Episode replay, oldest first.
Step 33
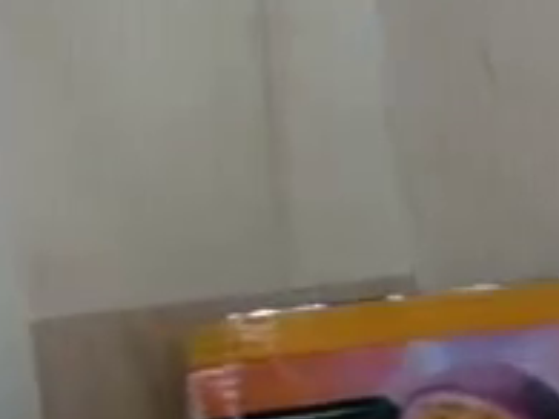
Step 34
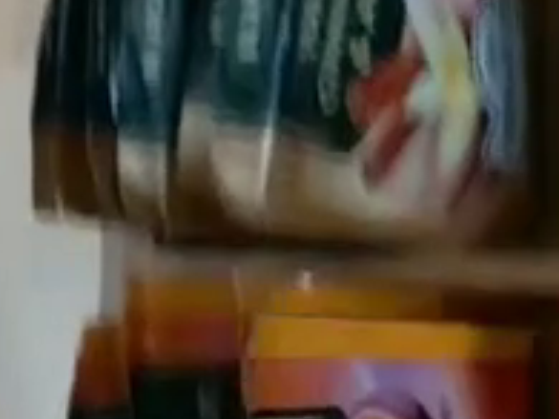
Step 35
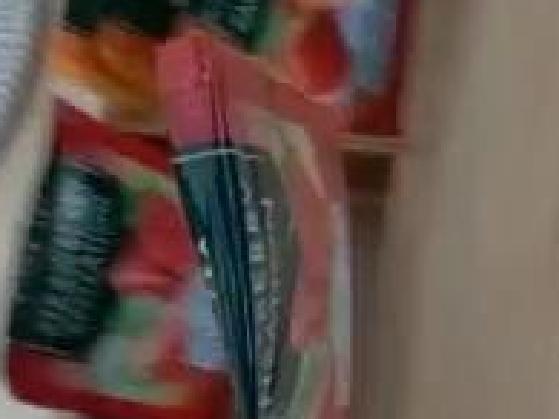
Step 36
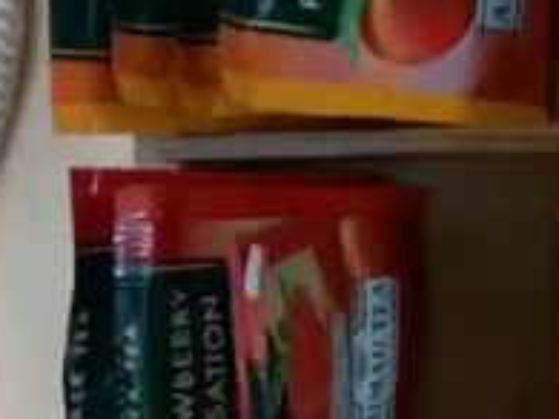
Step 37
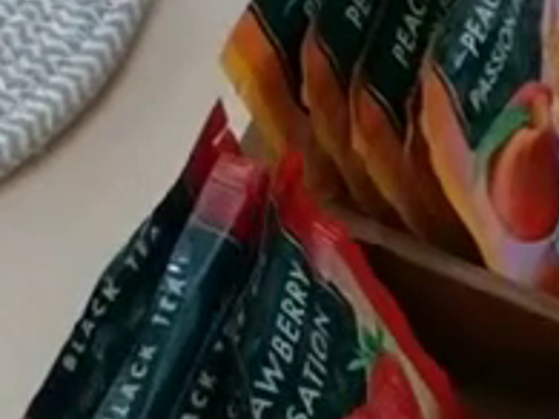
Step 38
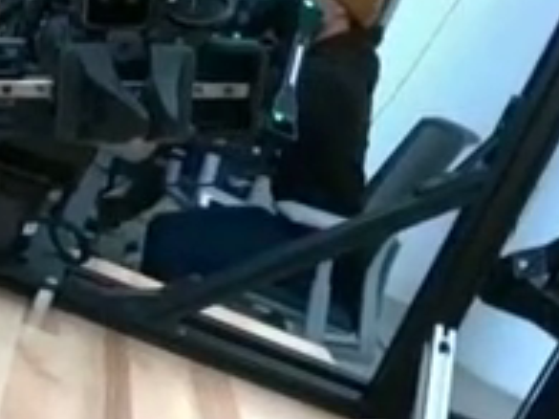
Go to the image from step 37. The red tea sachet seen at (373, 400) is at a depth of 0.133m.
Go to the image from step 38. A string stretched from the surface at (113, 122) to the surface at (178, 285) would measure 0.255m.
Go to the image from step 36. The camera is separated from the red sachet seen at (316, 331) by 0.162m.
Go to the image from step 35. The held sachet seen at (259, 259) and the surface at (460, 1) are 0.171m apart.
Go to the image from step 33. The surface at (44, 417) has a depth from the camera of 0.095m.
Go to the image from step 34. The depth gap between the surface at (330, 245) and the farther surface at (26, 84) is 0.062m.
